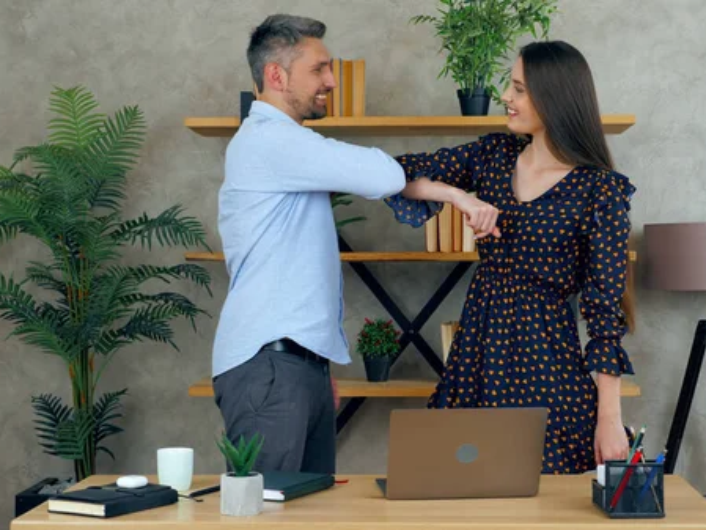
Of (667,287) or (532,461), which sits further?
(667,287)

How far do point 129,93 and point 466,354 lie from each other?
8.17 ft

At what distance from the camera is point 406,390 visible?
415 cm

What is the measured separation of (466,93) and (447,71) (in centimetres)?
18

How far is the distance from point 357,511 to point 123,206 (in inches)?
115

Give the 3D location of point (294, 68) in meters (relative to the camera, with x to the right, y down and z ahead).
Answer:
(-0.15, -0.50, 2.79)

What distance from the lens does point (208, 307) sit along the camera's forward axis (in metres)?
4.68

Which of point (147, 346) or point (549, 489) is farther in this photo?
point (147, 346)

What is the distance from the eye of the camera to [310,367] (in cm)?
263

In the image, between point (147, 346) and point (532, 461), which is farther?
point (147, 346)

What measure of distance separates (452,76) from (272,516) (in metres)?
2.83

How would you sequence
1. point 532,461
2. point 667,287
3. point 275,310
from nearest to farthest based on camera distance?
point 532,461 → point 275,310 → point 667,287

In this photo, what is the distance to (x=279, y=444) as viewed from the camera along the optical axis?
2.54 metres

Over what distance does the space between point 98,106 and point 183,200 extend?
1.77 feet

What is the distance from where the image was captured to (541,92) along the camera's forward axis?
275 centimetres

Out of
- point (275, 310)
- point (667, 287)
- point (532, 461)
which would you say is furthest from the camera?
point (667, 287)

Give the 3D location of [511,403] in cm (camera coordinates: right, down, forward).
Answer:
(39, 34, 270)

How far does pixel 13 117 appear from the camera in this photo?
4.76 metres

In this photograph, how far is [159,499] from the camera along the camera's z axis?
2117 millimetres

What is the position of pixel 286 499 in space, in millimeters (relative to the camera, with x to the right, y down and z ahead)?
(-130, 461, 2153)

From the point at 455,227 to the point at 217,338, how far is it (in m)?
1.74

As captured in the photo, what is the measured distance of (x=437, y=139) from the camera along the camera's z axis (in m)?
4.60

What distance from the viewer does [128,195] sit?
15.5ft
